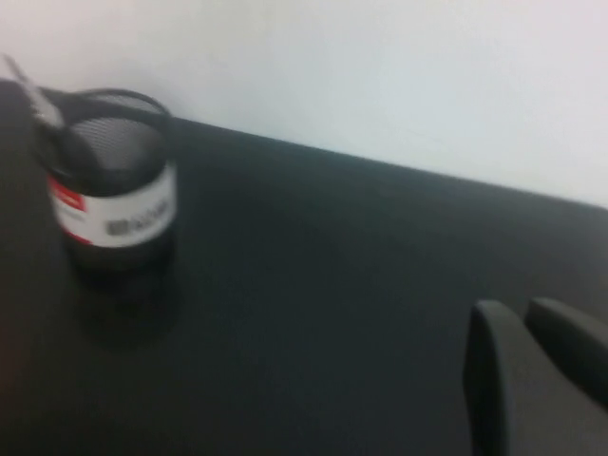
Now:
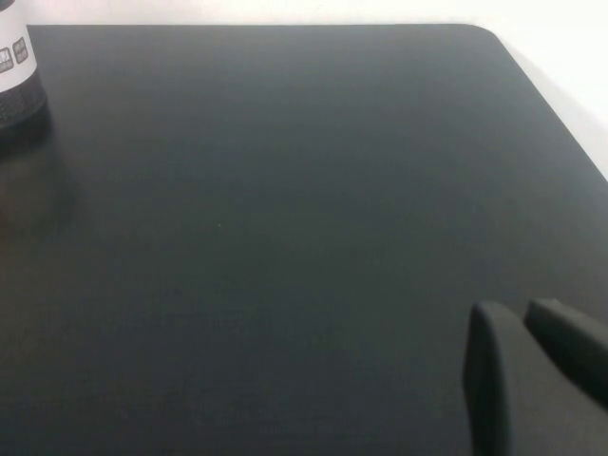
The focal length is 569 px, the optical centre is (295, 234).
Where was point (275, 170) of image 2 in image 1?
[348, 410]
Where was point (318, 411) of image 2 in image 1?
out of view
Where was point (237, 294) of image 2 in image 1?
out of view
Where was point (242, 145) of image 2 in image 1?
[320, 368]
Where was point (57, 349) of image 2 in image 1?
out of view
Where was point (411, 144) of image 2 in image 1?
hidden
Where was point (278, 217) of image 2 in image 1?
out of view
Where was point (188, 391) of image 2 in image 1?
out of view
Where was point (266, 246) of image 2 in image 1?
out of view
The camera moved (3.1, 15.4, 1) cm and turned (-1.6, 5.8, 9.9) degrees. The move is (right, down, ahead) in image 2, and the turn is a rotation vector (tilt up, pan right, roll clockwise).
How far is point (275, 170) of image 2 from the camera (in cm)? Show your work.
Same point in image 1: (348, 410)
Lens distortion: small
Without the rotation = (348, 410) rotated by (1.6, -5.8, -9.9) degrees = (318, 385)
Parallax in y = 385 - 170 = 215 px
Pixels from centre = 385 - 234 = 151 px
Depth = (focal length * move down - pixels from centre * move ahead) / parallax = (569 * 15.4 - 151 * 1) / 215 = (8762.6 - 151) / 215 = 8611.6 / 215 = 40.1 cm
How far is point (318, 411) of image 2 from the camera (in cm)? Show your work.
Same point in image 1: out of view, so can't triangulate
Depth by eye ≈ 25.2 cm
